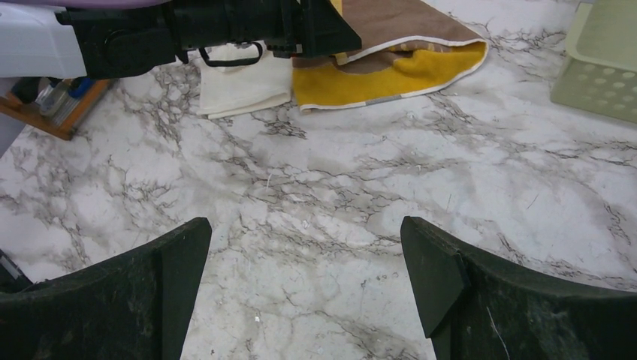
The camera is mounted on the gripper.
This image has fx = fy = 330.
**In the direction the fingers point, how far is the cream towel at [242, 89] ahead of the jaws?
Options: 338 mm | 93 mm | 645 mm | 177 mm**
338 mm

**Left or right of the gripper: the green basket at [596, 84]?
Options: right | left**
right

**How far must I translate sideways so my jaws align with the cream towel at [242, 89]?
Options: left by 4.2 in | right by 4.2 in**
left by 4.2 in

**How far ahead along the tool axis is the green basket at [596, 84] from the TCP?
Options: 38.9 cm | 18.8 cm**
18.8 cm

